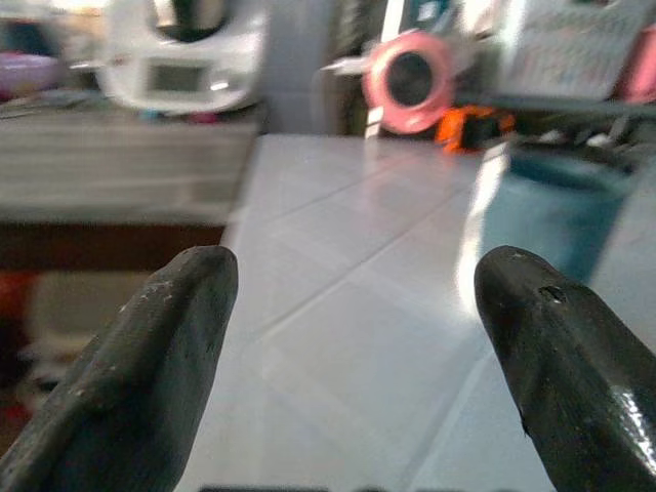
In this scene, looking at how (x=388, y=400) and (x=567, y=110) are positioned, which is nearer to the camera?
(x=388, y=400)

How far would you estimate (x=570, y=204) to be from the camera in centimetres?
21.0

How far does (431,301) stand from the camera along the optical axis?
27.7 centimetres

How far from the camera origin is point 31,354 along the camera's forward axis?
2.782 ft

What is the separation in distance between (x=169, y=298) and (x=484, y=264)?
0.071m

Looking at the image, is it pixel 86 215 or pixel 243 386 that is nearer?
pixel 243 386

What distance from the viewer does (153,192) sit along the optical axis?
43.2 cm

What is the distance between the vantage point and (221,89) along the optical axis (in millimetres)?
735

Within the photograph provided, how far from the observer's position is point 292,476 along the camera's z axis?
15.8 cm

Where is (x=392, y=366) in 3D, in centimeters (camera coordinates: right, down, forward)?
(3.2, 6.4, 21.8)

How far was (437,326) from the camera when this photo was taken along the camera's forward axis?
0.829ft

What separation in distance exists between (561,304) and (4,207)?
475mm

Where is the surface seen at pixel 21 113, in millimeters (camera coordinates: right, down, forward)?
(-555, -235, 738)

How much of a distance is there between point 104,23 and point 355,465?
2.887 ft

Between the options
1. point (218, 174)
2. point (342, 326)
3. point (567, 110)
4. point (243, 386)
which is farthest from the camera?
point (567, 110)

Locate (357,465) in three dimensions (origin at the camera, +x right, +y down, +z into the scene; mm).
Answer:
(10, 88, 165)

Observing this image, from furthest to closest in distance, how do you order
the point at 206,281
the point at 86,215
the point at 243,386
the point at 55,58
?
the point at 55,58, the point at 86,215, the point at 243,386, the point at 206,281

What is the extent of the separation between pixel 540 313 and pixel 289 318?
0.189m

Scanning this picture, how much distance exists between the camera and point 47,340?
84.3cm

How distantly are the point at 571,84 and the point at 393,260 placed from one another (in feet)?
1.998

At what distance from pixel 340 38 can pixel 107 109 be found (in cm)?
47.7

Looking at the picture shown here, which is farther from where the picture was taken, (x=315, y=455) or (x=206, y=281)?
(x=315, y=455)

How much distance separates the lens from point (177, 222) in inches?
16.24
